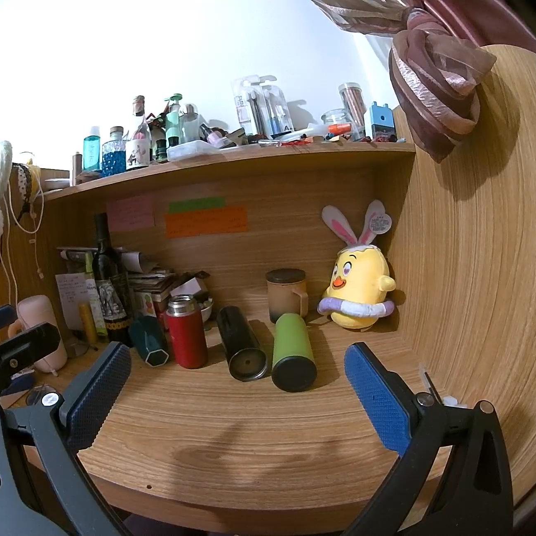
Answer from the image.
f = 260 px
1. To reach the red flask at (182, 315) starting at the beige mug at (285, 283), which would be the wrong way to move in the image, right or left?
right
2. If you extend the line from the red flask at (182, 315) through the green tumbler at (295, 369) beyond the green tumbler at (295, 369), does it keep heading right or left horizontally?
right
3. With focus locked on the green tumbler at (295, 369), does the beige mug at (285, 283) sit in front of the focus or behind the focus?
behind the focus
